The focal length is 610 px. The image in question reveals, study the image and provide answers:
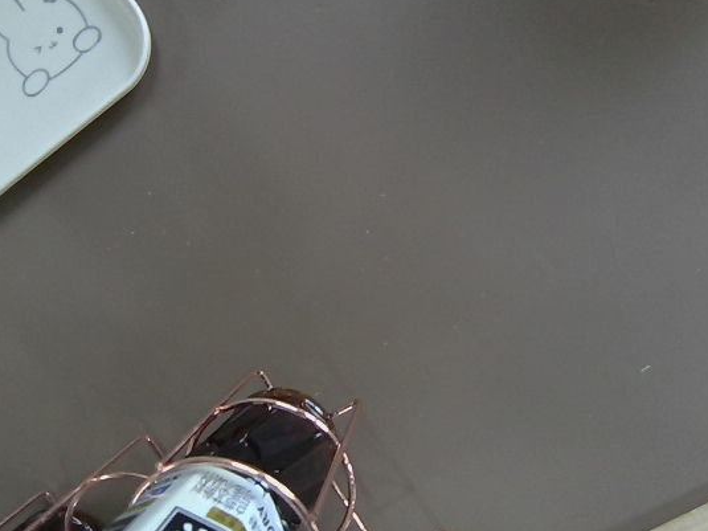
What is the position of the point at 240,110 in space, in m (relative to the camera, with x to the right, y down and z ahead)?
(-0.066, -0.090, 0.352)

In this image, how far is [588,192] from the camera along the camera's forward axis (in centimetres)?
34.6

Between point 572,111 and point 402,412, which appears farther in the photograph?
point 402,412

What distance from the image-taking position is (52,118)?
0.357m

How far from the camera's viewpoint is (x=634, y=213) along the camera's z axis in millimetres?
345

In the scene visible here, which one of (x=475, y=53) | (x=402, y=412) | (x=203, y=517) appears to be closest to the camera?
(x=203, y=517)

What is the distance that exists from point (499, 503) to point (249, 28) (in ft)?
1.039

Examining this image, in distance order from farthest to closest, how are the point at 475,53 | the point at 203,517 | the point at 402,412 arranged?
the point at 402,412 → the point at 475,53 → the point at 203,517

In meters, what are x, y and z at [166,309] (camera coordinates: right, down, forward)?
(-0.115, 0.027, 0.372)

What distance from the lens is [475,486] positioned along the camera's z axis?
1.226ft

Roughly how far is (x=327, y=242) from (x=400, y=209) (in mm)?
47

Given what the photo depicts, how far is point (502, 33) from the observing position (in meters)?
0.337

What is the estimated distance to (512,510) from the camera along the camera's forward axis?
37.4 centimetres

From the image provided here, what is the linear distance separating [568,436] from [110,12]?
0.363m

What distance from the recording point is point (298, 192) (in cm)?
35.7

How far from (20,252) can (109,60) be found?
13.0cm

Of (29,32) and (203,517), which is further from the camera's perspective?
(29,32)

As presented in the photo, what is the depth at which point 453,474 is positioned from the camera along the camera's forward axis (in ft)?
1.226

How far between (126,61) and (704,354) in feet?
1.219

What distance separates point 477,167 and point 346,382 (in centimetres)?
14.8

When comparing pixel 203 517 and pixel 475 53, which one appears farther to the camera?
pixel 475 53

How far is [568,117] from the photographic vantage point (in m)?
0.341

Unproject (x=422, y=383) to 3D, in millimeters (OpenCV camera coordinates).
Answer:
(41, 70, 367)
